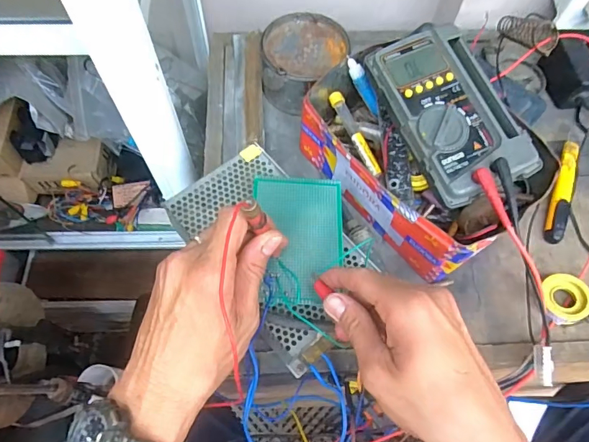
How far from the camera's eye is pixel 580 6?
1.773 feet

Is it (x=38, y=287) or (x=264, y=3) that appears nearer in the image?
(x=264, y=3)

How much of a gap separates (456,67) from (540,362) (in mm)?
280

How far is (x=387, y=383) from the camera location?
0.899 ft

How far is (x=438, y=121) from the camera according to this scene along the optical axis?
406 millimetres

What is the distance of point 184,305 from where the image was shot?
0.280 metres

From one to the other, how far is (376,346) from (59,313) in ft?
3.244

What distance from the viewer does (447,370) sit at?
262 millimetres

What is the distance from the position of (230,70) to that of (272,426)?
1.487ft

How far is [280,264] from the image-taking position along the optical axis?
0.371m

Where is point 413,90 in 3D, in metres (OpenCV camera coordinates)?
(0.111, -0.122, 0.418)

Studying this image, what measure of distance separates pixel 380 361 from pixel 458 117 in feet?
0.790

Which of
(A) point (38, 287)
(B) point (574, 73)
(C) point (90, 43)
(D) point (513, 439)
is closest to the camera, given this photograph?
(D) point (513, 439)

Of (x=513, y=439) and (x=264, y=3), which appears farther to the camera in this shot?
(x=264, y=3)

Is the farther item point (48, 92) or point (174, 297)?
point (48, 92)

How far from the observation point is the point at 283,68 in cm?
50.5

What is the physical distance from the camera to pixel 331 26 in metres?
0.531

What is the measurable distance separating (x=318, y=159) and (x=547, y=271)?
0.871ft

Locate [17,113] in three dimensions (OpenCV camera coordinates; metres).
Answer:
(-0.459, -0.178, 0.725)

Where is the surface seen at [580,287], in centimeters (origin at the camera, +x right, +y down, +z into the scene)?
(27.8, 6.4, 43.3)

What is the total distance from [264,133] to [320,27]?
0.148m

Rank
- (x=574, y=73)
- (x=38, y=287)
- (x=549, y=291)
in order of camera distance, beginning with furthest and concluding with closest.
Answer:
(x=38, y=287) → (x=574, y=73) → (x=549, y=291)

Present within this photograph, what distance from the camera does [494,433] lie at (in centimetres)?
25.6
